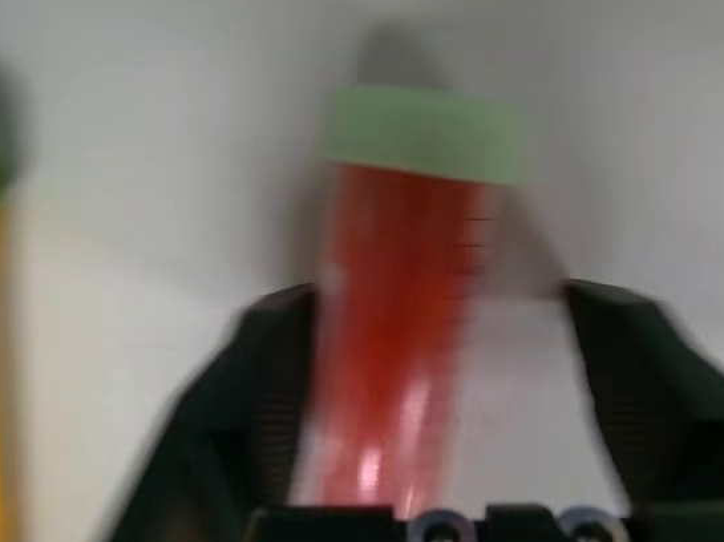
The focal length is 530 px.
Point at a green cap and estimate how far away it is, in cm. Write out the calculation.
Pixel: (392, 128)
Edges: (420, 172), (431, 92)
Size in the image = √((431 - 420)² + (172 - 92)²) = 81 px
Real size ≈ 1.3 cm
Distance = focal length · real size / size in the image = 530 · 1.3 / 81 = 8.5 cm
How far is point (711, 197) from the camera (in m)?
0.110
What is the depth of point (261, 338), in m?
0.082
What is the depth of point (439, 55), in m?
0.100
